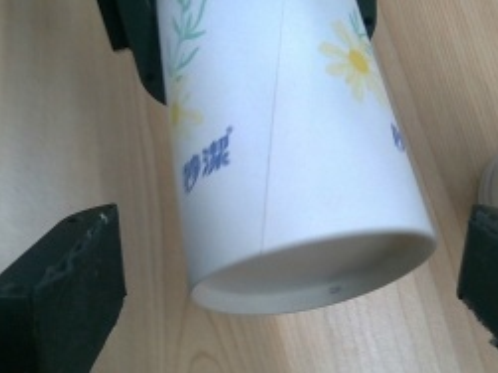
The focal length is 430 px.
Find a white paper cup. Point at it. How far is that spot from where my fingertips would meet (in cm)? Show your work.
Where the fingertips would meet: pixel (287, 227), depth ≈ 11.2 cm
White paper cup: pixel (308, 227), depth ≈ 7.4 cm
Forward = object depth − fingertip depth = 7.4 − 11.2 = -3.8 cm
Right of the fingertips ≈ 0.1 cm
Down from the fingertips ≈ -0.2 cm
Distance = √(forward² + right² + down²) = √((-3.8)² + 0.1² + (-0.2)²) = 3.8 cm
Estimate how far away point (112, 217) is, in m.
0.09
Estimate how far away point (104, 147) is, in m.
0.21
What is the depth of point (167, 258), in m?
0.20
